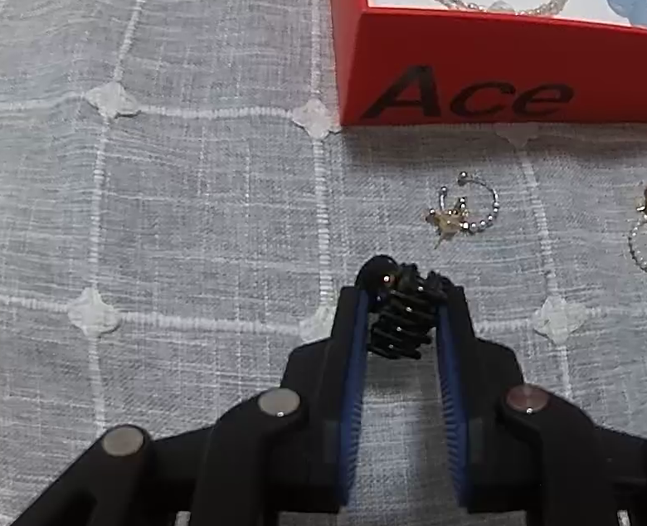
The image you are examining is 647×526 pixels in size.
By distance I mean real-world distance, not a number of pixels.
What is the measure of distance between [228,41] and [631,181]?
161 millimetres

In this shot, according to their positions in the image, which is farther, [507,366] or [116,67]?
[116,67]

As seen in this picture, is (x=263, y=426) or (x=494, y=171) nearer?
(x=263, y=426)

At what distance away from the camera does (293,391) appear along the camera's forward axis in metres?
0.09

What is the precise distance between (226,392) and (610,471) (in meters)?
0.10

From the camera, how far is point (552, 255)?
0.16 meters

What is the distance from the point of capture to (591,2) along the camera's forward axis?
147 mm

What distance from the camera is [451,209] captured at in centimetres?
15.9

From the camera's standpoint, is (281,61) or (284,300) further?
(281,61)

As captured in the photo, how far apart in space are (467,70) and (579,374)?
10.1 centimetres

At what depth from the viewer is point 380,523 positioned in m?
0.13

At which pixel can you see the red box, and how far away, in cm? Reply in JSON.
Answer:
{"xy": [546, 69], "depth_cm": 13.7}

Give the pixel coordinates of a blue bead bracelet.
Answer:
(645, 11)

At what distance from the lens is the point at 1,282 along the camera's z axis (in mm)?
143

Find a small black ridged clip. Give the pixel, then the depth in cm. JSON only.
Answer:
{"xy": [401, 318], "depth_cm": 11.9}

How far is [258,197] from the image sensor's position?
15.6 centimetres

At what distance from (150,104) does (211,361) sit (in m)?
0.09

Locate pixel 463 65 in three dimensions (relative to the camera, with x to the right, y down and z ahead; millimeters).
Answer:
(40, -56, 135)

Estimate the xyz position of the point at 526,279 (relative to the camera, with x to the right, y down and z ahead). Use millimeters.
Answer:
(64, 6, 153)

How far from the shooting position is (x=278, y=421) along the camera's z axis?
0.269 feet

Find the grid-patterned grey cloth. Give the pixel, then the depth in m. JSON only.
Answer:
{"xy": [48, 69], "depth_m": 0.164}
